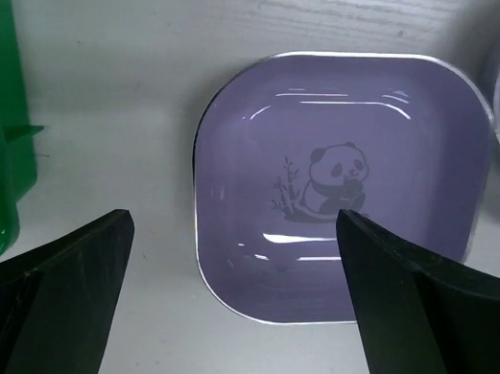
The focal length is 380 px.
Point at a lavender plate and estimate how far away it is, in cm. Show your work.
Location: (314, 134)
Edge pixels: (195, 188), (482, 188)
Size in pixels = 482 - 195 = 287 px
True size ≈ 14.4 cm
Distance = focal length · true size / size in pixels = 380 · 14.4 / 287 = 19.1 cm
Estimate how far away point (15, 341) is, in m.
0.07
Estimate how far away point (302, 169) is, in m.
0.21
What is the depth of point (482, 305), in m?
0.06
